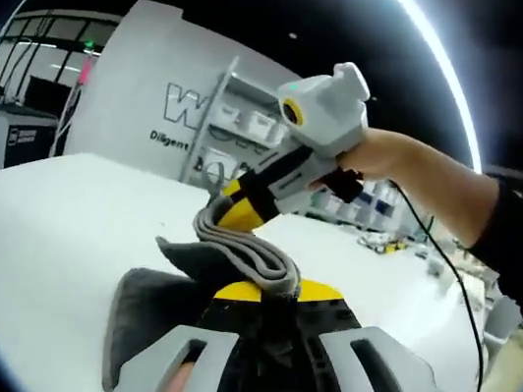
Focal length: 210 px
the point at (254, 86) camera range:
2.07 meters
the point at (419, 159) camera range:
0.18 meters
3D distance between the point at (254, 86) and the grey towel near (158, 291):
2.29 meters
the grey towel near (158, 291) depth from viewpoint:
0.19 meters
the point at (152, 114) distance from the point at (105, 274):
2.59 meters
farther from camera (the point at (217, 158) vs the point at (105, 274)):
The point at (217, 158)
